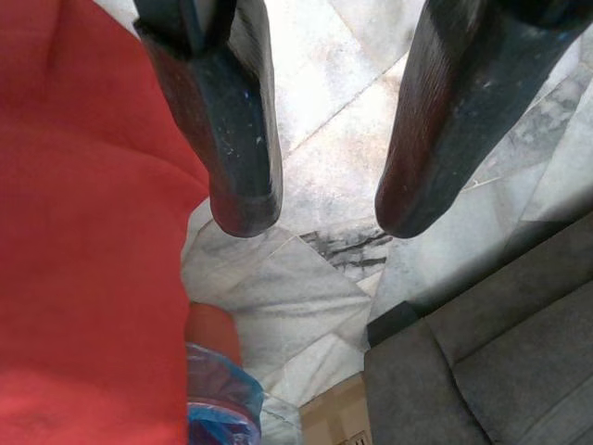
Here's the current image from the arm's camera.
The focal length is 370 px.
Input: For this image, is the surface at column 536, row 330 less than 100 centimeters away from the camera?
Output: Yes
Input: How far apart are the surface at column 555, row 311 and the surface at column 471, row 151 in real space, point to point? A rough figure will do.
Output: 72 centimeters
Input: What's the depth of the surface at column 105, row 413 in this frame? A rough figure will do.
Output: 24 centimeters
